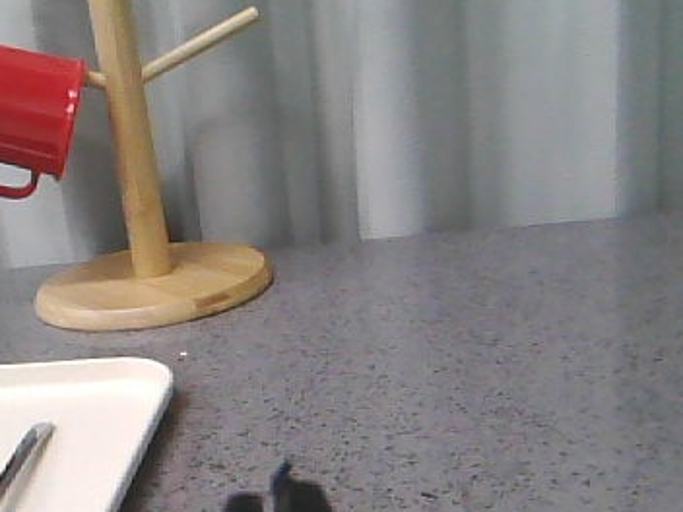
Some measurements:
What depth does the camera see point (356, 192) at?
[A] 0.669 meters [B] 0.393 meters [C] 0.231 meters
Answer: A
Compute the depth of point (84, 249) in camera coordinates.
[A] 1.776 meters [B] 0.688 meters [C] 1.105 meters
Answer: B
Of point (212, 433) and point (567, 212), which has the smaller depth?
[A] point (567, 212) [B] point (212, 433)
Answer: B
